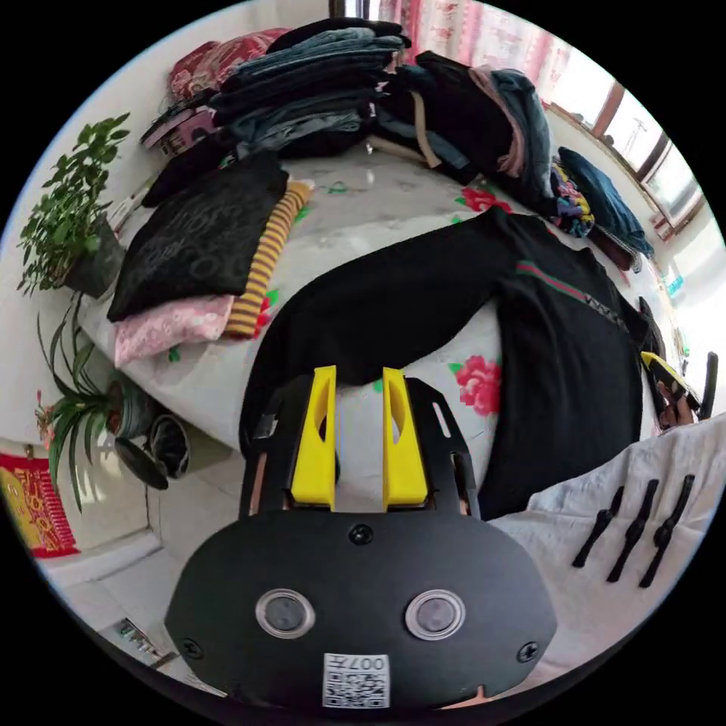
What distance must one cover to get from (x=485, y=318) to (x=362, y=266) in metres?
0.20

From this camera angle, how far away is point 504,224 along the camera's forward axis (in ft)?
0.98

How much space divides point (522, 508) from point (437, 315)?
303 mm

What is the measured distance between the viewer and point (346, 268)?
284 millimetres

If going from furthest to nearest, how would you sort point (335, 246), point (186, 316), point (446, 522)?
point (335, 246) → point (186, 316) → point (446, 522)

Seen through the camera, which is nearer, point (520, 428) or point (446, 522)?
point (446, 522)

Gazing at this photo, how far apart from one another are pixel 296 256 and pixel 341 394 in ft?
0.74

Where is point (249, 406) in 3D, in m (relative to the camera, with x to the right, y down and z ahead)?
(-0.148, 0.048, 0.246)

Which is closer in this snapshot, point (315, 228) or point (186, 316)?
point (186, 316)

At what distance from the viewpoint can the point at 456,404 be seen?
253mm

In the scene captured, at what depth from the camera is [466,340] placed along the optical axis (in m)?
0.28

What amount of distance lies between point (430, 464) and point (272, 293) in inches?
11.96

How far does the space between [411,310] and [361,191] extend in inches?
11.61

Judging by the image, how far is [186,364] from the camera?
0.26m

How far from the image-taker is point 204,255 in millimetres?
171

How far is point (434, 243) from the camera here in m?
0.30

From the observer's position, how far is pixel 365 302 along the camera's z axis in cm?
26.8

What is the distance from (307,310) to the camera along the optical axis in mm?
267

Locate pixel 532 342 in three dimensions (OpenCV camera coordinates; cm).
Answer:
(24.3, -3.9, 25.2)

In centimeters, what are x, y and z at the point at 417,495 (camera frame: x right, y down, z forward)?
(1.7, 4.1, 6.1)

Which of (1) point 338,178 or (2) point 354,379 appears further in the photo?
(1) point 338,178

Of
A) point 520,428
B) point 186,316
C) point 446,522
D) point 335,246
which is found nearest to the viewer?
point 446,522

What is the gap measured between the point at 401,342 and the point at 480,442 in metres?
0.17
